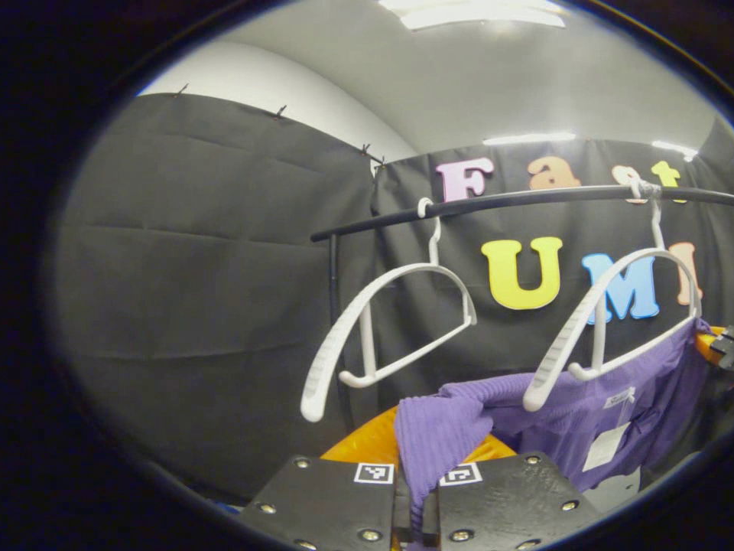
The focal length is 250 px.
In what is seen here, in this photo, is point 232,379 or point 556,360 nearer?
point 556,360

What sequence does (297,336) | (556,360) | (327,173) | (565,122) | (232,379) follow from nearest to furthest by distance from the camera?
(556,360) → (232,379) → (297,336) → (327,173) → (565,122)

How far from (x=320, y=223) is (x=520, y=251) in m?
0.840

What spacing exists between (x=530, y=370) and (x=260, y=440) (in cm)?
102.0

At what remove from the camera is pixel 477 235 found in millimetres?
905

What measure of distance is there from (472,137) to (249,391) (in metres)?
3.484

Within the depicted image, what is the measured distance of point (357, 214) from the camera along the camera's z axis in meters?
1.229

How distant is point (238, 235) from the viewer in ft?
2.535

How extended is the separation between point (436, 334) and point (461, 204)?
0.738m

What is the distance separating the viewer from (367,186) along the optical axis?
1.335 meters

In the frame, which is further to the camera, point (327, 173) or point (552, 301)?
point (327, 173)

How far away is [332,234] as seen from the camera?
0.415 m

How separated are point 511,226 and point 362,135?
6.071ft

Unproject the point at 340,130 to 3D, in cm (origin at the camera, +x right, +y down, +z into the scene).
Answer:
(-28.7, -138.5, 173.9)

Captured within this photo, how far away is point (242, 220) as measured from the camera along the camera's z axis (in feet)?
2.594

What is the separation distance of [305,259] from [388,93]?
93.39 inches

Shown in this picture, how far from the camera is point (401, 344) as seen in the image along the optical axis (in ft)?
3.233

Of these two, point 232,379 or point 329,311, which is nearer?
point 232,379

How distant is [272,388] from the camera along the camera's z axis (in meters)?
0.729

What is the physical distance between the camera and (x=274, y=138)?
3.006 feet

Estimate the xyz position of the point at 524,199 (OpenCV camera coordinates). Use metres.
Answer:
(0.178, -0.103, 0.227)

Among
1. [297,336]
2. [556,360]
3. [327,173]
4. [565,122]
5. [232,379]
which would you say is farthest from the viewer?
[565,122]

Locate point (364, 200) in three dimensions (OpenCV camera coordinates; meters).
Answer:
(-0.026, -0.467, 1.287)
